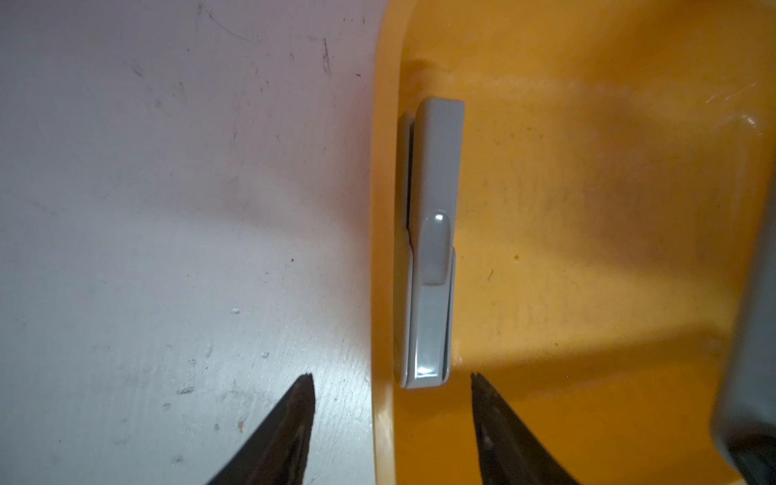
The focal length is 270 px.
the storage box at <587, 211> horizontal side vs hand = Right
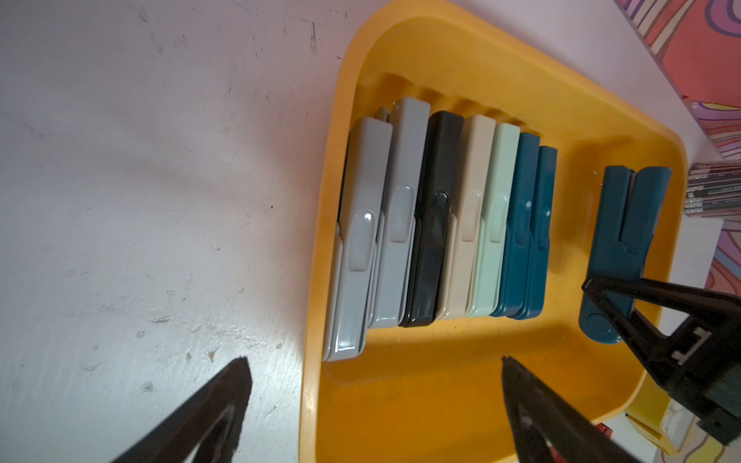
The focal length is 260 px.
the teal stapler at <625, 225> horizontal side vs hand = Right
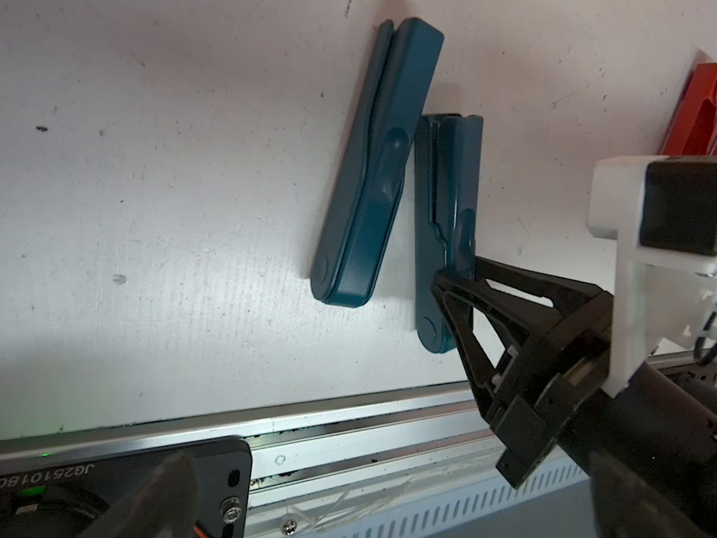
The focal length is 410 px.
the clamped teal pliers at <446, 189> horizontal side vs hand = Right
